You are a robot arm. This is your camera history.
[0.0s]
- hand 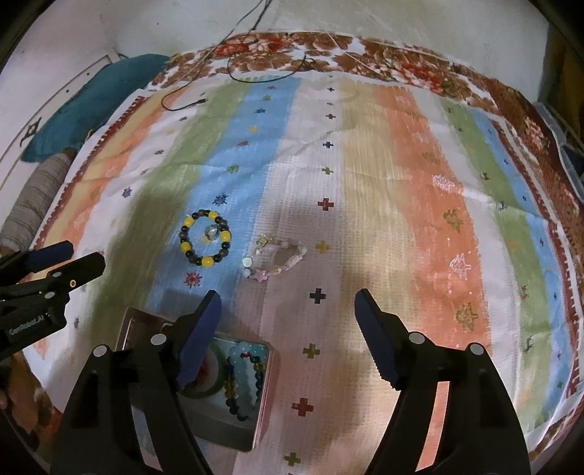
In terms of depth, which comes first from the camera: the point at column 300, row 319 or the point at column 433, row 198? the point at column 300, row 319
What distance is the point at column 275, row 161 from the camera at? around 12.6 inches
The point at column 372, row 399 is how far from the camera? around 6.4 inches
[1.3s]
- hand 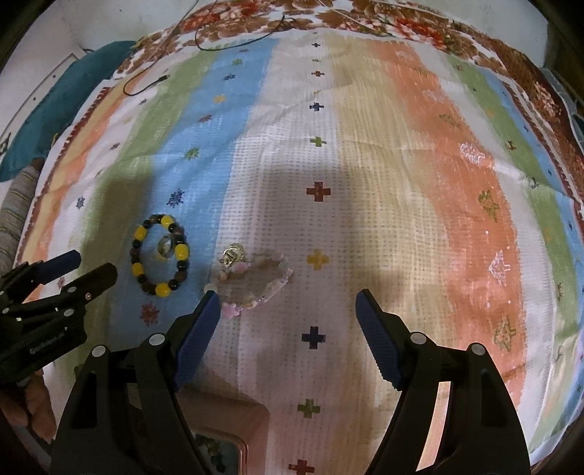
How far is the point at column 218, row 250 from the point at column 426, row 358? around 6.4 inches
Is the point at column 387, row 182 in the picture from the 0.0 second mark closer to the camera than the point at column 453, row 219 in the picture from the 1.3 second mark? nope
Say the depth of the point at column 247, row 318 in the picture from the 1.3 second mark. around 6.1 inches
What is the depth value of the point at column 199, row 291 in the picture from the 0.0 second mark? around 9.1 inches
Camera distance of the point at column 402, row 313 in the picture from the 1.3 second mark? around 5.7 inches
